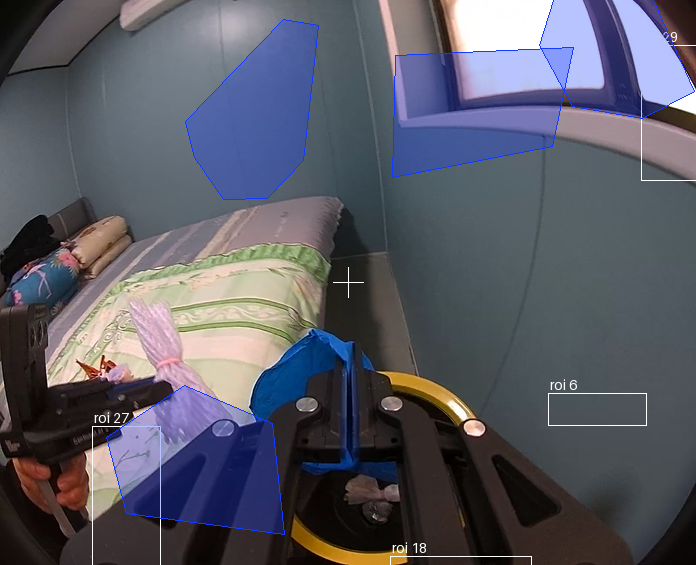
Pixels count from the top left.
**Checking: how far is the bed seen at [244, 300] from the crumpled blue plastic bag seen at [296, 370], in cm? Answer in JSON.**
{"value_cm": 52.7}

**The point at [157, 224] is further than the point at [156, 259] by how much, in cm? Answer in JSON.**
{"value_cm": 49.5}

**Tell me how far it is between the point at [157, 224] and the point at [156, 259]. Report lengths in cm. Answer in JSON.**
{"value_cm": 74.7}

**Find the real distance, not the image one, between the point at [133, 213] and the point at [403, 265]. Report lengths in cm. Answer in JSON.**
{"value_cm": 212.4}

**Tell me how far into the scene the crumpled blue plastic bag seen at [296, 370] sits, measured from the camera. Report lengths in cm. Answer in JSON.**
{"value_cm": 12.6}

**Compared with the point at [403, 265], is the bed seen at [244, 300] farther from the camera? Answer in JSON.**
{"value": false}

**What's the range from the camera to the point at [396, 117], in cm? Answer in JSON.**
{"value_cm": 76.0}

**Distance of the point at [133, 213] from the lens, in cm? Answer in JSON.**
{"value_cm": 163.1}

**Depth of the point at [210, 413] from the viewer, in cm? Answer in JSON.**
{"value_cm": 18.5}

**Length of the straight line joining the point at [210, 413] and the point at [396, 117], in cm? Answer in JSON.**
{"value_cm": 92.0}

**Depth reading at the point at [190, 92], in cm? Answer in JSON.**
{"value_cm": 120.0}

